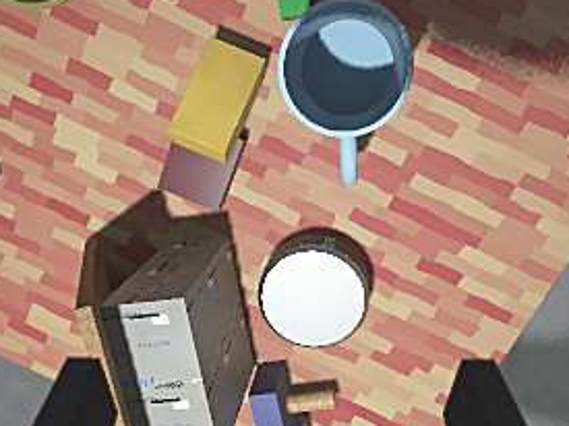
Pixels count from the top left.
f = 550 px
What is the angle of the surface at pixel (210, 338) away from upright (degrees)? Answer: About 0°.
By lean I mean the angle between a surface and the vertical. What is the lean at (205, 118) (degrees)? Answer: About 64°.
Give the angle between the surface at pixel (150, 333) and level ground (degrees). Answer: About 0°.
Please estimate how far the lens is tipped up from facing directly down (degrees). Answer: About 16°.
